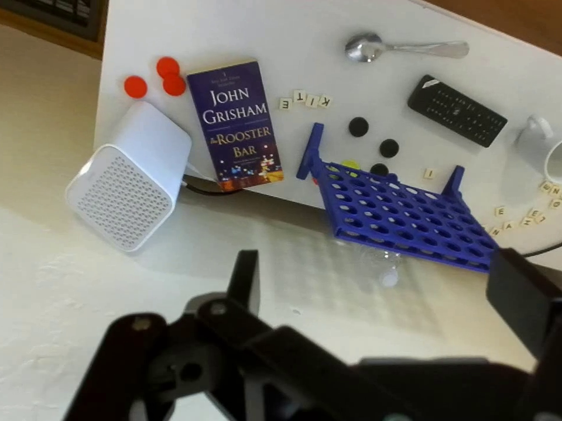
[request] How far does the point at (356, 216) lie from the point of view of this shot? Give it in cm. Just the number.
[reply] 54.0
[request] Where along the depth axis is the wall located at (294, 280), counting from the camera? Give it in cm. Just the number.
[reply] 65.7
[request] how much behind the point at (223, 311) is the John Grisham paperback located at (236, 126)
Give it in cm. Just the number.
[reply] 54.1
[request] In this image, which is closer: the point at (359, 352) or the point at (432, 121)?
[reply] point at (359, 352)
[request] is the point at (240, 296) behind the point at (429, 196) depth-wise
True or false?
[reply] false
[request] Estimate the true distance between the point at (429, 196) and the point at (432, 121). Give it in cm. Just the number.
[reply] 12.3
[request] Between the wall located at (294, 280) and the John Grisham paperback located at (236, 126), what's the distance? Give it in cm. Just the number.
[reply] 25.2
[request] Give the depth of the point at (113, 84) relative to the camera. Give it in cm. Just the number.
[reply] 64.0
